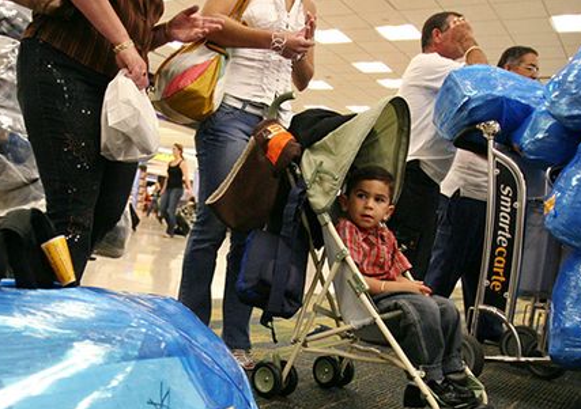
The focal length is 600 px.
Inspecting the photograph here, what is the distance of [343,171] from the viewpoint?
5.54 ft

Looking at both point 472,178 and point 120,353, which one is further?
point 472,178

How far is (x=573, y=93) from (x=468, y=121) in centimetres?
41

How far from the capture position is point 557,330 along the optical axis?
2146 millimetres

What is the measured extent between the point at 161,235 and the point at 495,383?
7962 millimetres

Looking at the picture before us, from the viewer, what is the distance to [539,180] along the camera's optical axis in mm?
2838

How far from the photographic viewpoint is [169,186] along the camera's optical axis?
10.2 metres

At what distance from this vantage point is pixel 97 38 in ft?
4.42

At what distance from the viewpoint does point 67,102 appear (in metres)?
1.30

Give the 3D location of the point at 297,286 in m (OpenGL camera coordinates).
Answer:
(0.02, -0.23, -1.70)

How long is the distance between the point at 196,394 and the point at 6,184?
7.44 feet

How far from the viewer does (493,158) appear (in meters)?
2.43

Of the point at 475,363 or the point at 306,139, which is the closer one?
the point at 306,139

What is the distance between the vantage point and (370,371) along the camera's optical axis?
244 cm

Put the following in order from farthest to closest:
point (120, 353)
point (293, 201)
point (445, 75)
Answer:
point (445, 75) → point (293, 201) → point (120, 353)

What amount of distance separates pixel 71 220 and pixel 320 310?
964 millimetres

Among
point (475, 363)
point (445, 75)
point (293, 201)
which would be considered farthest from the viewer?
point (445, 75)

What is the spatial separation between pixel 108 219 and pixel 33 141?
29 centimetres

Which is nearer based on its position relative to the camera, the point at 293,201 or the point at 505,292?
the point at 293,201

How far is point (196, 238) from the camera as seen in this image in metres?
1.91

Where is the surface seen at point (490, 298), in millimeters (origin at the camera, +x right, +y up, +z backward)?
(786, -382, -2497)

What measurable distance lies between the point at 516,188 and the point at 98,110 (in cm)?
173

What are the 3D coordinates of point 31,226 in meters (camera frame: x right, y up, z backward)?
(-0.35, -0.03, -0.78)
